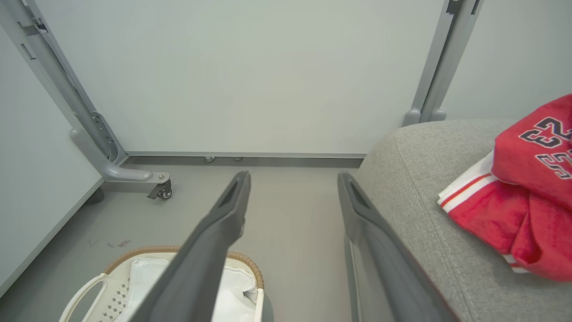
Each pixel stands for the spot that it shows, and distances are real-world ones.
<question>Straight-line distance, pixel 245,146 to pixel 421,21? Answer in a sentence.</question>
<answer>Measured in 3D, the distance from pixel 245,146 to pixel 421,21 is 564 millimetres.</answer>
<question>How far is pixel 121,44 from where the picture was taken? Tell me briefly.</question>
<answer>Pixel 121,44 lies at roughly 543 millimetres from the camera.</answer>
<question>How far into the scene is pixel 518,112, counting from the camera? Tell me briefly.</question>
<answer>The depth of pixel 518,112 is 578 millimetres.</answer>
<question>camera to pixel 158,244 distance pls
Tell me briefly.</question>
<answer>The distance from the camera to pixel 158,244 is 582 millimetres.</answer>
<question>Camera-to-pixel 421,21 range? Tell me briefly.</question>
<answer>Measured from the camera, pixel 421,21 is 470 millimetres away.</answer>
